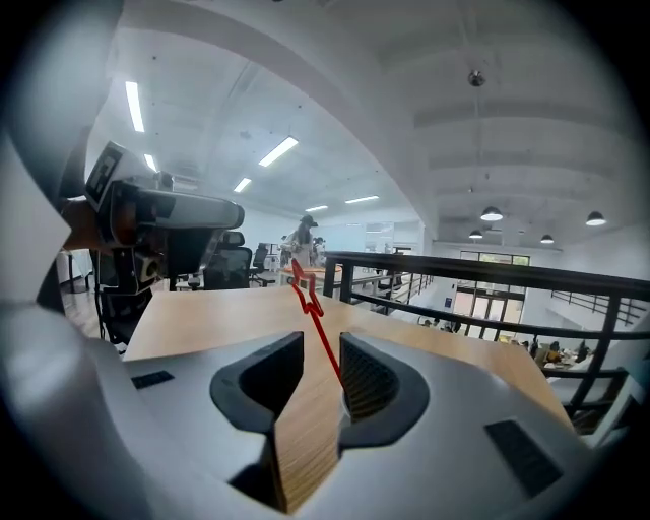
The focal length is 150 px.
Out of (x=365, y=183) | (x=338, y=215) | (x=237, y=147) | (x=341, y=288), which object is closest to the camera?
(x=341, y=288)

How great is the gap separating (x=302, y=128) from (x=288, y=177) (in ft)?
8.390

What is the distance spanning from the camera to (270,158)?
9.165ft

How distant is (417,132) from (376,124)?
2394 millimetres

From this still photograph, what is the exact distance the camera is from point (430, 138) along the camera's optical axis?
8.119 feet

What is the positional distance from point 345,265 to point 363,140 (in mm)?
1395

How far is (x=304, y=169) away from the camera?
4723mm

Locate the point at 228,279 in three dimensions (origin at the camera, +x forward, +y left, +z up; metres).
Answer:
(1.542, 1.080, -0.234)

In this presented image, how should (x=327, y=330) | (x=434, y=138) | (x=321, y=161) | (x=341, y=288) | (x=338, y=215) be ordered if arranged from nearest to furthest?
(x=327, y=330) → (x=341, y=288) → (x=434, y=138) → (x=321, y=161) → (x=338, y=215)

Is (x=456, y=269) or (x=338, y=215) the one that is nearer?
(x=456, y=269)

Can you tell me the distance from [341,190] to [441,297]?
704.9cm

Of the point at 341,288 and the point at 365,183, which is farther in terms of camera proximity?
the point at 365,183

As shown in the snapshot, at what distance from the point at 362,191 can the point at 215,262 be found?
19.186 ft

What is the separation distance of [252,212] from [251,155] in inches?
105.88

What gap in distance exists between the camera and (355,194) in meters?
6.175

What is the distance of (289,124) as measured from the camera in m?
2.732

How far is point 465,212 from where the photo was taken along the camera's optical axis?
499.2 centimetres

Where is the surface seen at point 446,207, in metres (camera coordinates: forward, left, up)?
(5.223, -5.030, 2.123)

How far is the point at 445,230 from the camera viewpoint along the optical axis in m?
5.933

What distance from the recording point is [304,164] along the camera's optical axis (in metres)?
4.421

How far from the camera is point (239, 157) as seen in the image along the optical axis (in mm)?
3858

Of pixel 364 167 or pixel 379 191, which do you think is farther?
pixel 379 191

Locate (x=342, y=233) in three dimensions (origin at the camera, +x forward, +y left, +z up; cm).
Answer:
(638.0, -75.2, 108.7)
